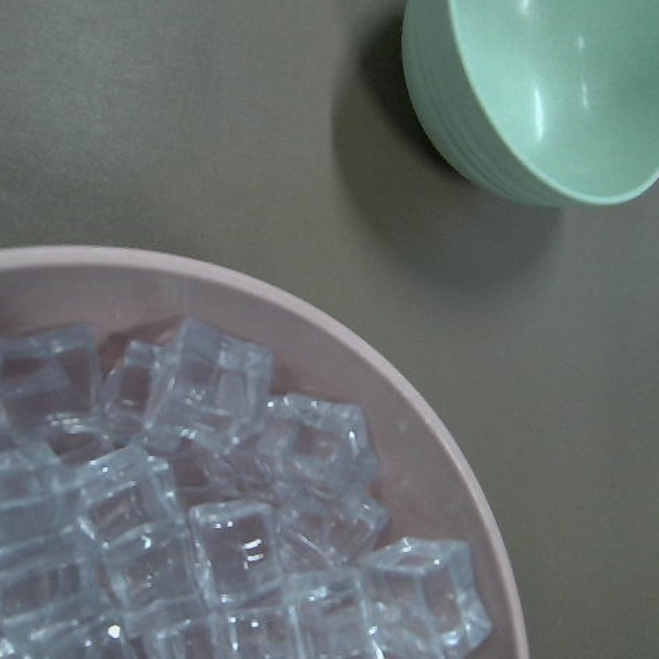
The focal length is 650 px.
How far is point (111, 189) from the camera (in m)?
0.22
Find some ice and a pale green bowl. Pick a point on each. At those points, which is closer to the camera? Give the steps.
Ice: at (252, 582), depth ≈ 17.0 cm
Pale green bowl: at (547, 85), depth ≈ 30.9 cm
Depths: 17.0 < 30.9
Closer to the camera: ice
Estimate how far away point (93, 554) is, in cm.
16.0
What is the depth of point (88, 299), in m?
0.16
